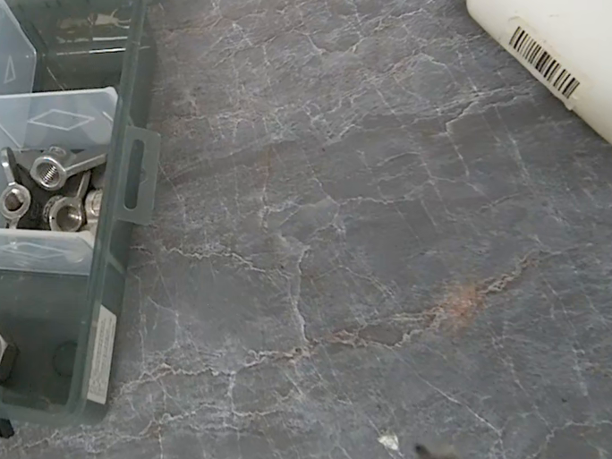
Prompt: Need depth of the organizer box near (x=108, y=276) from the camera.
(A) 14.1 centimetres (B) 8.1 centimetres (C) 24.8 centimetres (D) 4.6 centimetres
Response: (C) 24.8 centimetres

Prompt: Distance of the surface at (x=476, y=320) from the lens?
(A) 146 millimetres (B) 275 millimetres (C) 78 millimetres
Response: (B) 275 millimetres

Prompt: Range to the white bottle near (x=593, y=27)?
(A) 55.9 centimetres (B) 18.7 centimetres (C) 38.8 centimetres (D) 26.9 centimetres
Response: (D) 26.9 centimetres

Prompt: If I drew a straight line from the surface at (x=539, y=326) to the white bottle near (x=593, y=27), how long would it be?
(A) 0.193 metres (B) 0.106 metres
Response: (B) 0.106 metres

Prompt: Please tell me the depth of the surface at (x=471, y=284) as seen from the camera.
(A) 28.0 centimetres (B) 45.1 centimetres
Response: (A) 28.0 centimetres

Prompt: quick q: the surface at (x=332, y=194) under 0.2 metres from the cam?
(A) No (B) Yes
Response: (A) No

